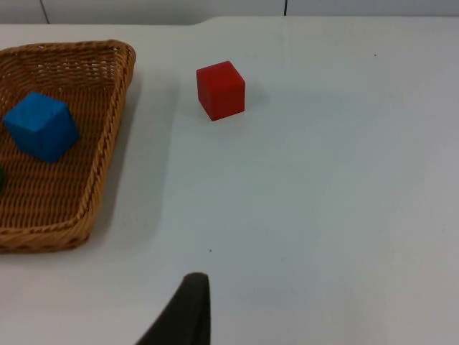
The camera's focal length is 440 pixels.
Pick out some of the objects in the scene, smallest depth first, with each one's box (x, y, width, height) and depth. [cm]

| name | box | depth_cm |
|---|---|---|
| brown wicker basket | [0, 40, 136, 213] | 46.6 |
| blue cube | [3, 92, 76, 70] | 46.6 |
| red cube | [197, 61, 48, 60] | 53.5 |

